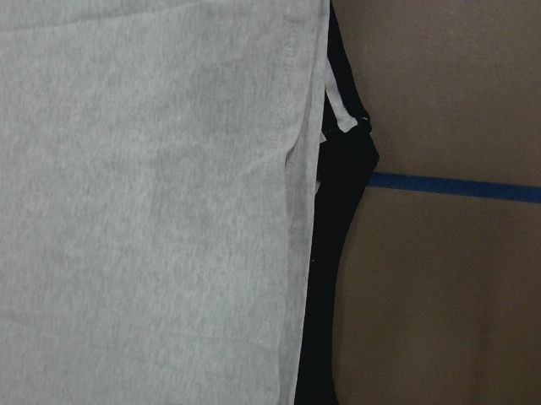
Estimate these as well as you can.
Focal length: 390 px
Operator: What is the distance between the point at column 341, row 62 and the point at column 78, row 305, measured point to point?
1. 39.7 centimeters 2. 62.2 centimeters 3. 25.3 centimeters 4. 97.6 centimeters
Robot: 3
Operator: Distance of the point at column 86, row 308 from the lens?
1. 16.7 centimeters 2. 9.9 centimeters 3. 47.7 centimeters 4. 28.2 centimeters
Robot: 4
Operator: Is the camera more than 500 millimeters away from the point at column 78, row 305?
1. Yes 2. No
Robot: 2
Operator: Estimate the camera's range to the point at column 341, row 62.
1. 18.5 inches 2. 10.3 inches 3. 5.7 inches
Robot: 2
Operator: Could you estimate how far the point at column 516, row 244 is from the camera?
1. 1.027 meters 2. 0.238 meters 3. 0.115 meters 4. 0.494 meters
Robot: 2
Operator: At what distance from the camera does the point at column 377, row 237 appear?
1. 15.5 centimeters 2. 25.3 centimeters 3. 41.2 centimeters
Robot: 2
